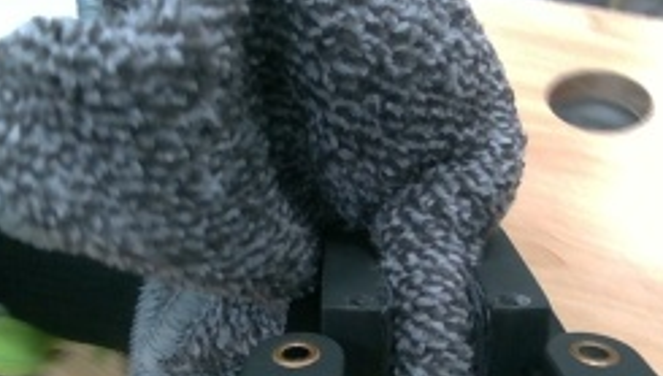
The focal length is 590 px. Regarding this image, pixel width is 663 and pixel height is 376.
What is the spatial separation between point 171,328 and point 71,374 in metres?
0.143

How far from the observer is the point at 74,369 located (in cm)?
21.9

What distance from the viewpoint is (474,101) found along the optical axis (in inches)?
3.30

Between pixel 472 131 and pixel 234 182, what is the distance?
3.4cm

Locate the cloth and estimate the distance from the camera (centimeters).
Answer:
(236,106), 7.6 centimeters

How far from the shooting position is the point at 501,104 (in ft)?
0.287

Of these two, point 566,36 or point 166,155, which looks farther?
point 566,36

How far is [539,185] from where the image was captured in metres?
0.252

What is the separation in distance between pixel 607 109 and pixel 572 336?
0.253 meters

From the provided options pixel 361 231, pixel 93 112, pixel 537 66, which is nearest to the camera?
pixel 93 112

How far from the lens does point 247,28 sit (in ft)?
0.250

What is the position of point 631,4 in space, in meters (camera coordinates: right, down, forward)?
(0.770, -0.471, 1.494)

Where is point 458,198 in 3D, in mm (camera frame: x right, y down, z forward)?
(18, 2, 84)

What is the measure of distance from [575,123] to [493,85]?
218 mm

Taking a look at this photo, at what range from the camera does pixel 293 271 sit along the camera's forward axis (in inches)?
3.53

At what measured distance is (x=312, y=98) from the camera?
8.1cm

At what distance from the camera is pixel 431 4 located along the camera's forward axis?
0.261 ft

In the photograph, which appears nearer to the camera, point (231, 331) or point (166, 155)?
point (166, 155)
